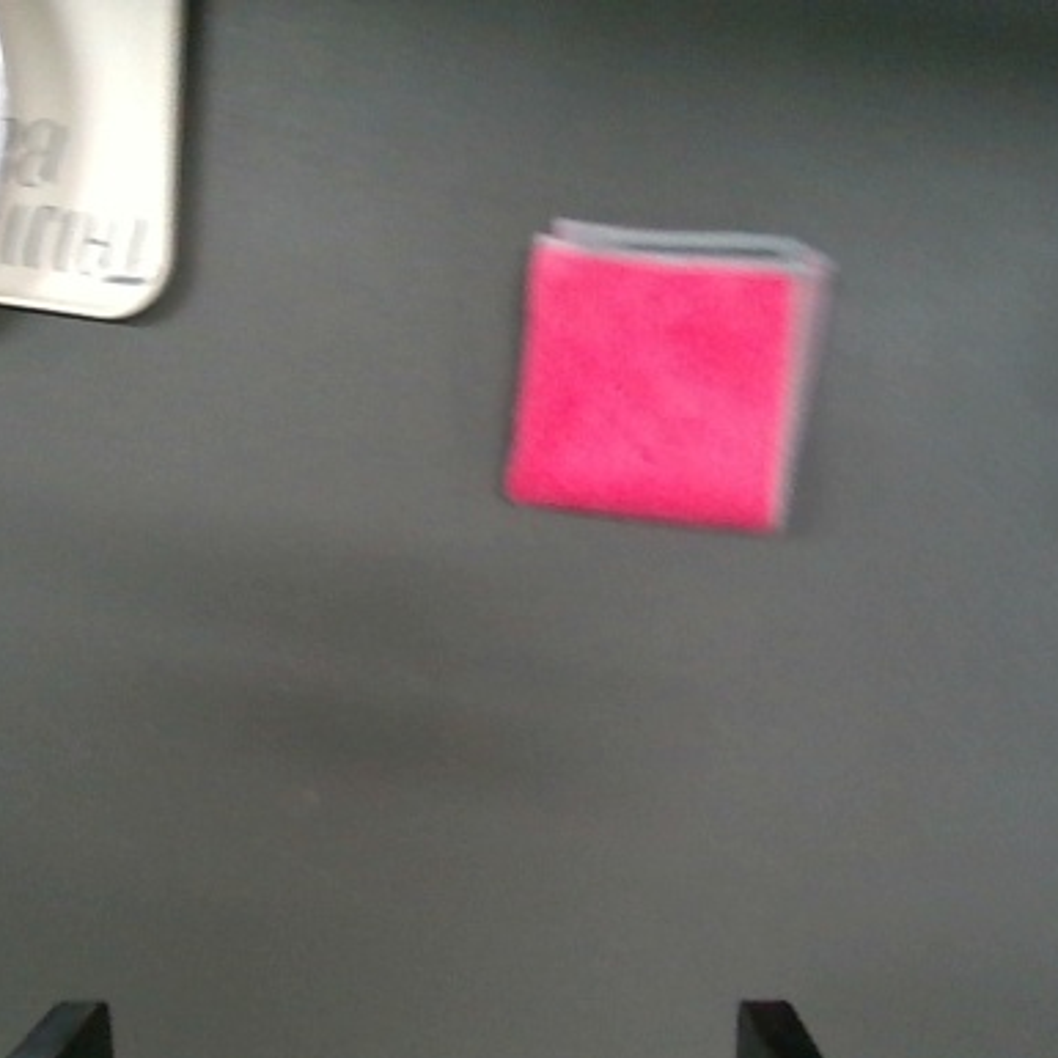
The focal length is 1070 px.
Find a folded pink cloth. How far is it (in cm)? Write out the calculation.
Pixel: (660, 380)
Edges: (520, 359), (810, 389)
Size in the image = √((810 - 520)² + (389 - 359)²) = 292 px
Physical size ≈ 12.7 cm
Distance = focal length · physical size / size in the image = 1070 · 12.7 / 292 = 46.5 cm
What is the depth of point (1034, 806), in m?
0.490
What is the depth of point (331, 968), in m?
0.594
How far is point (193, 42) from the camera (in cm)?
47.7
